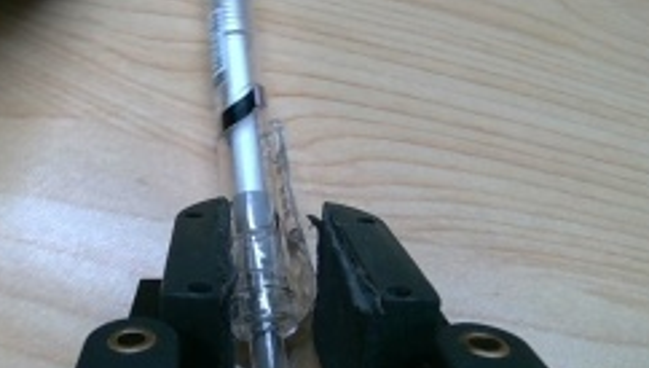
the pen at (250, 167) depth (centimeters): 10
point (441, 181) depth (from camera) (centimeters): 14
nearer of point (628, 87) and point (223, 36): point (223, 36)
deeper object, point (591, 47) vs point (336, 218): point (591, 47)
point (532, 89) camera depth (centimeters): 16
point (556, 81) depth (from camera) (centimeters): 16
